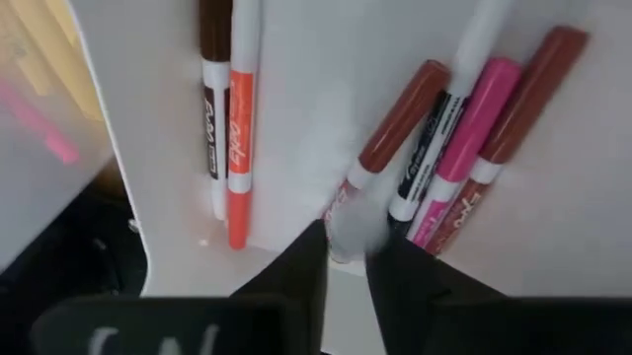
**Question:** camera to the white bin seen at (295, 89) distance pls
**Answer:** roughly 130 mm

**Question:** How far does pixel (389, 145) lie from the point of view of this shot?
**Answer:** roughly 121 mm

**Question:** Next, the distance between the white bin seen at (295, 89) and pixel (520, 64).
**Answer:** roughly 83 mm

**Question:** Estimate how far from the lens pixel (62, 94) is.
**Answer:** roughly 159 mm

